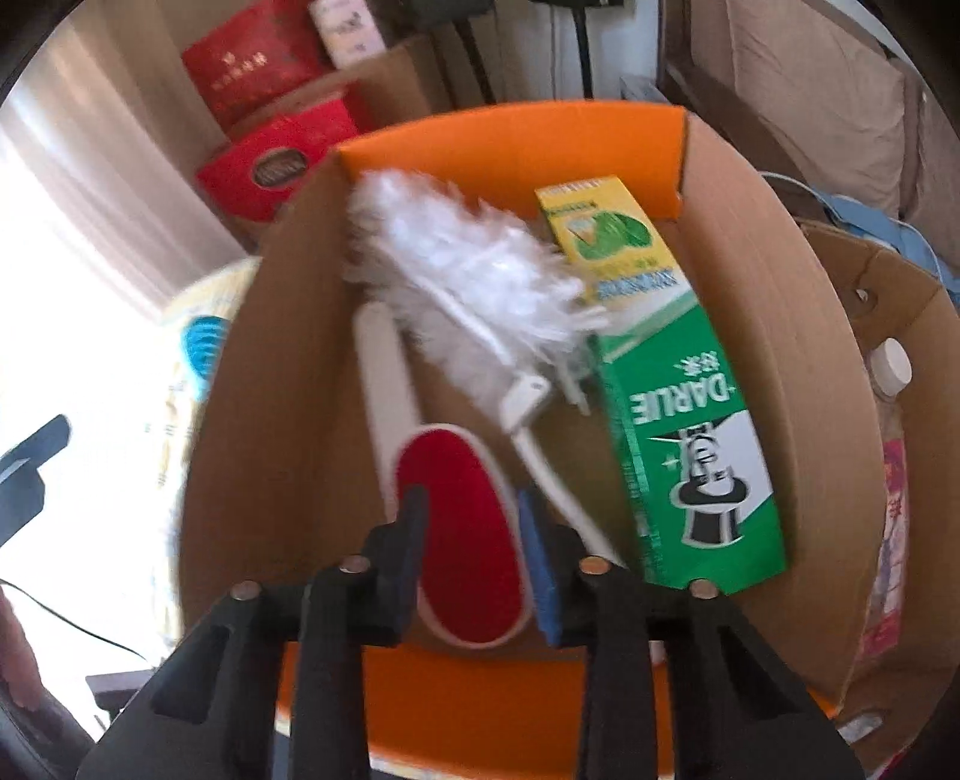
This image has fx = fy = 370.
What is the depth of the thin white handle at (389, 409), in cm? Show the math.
Physical size ≈ 2.9 cm
Endpoints: (366, 414), (418, 404)
Size in pixels = √((418 − 366)² + (414 − 404)²) = 53 px
Depth = focal length × physical size ÷ size in pixels = 370 × 2.9 ÷ 53 = 20.2 cm
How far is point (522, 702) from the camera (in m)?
0.102
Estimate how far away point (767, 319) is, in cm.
13.1
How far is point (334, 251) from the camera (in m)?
0.217
